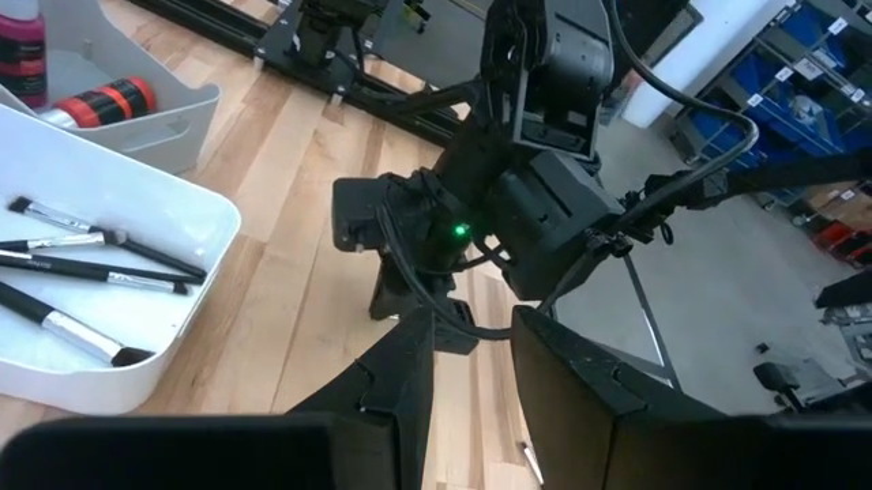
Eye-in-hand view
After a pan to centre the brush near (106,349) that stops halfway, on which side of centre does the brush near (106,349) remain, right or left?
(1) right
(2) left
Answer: (2) left
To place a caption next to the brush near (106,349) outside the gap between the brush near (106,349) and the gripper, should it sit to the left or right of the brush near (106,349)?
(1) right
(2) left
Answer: (2) left
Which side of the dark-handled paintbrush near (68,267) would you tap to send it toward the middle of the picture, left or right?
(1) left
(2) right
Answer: (1) left
